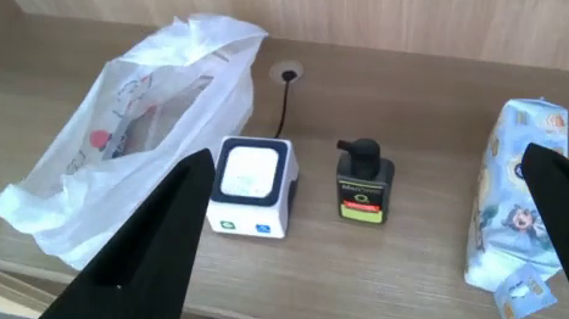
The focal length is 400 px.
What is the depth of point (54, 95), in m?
0.66
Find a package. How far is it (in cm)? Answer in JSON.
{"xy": [508, 242], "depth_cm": 39.1}
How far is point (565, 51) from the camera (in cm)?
64.9
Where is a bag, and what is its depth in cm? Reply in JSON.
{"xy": [167, 101], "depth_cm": 62.8}
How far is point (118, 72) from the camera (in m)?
0.56
